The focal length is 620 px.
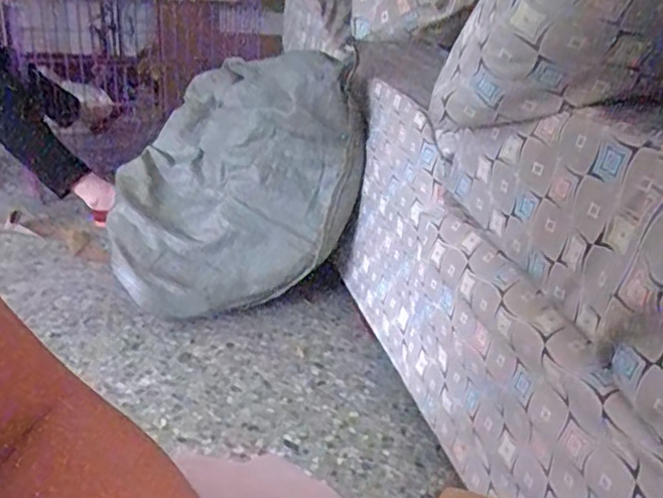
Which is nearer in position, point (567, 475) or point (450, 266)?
point (567, 475)

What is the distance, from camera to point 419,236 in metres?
1.044

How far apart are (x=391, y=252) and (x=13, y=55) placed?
158.2cm

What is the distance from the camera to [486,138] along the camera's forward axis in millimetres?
819

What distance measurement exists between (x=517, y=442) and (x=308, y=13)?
1255 mm

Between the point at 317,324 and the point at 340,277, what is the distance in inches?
4.79

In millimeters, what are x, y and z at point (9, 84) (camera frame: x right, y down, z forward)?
(-1043, -534, 2006)

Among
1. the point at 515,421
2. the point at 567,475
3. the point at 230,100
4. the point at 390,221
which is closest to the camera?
the point at 567,475

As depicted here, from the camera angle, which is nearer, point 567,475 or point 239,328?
point 567,475

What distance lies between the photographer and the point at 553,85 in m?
0.649

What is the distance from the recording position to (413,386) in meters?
1.104

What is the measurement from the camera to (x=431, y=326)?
1014 mm

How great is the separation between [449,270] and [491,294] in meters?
0.107

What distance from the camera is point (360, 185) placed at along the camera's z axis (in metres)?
1.329

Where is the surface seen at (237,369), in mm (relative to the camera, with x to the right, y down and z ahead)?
(-190, 243, 1248)

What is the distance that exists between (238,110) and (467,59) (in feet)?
2.515

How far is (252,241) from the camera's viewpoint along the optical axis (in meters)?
1.333

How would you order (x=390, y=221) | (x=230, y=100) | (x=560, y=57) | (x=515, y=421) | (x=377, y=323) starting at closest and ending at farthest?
(x=560, y=57) < (x=515, y=421) < (x=390, y=221) < (x=377, y=323) < (x=230, y=100)

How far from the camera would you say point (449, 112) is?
76.4 cm

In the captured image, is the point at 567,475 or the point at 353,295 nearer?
the point at 567,475

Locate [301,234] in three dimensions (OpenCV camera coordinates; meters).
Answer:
(-0.064, -0.031, 1.325)

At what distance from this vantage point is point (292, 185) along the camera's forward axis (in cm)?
131.8

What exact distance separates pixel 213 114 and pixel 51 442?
4.038 feet
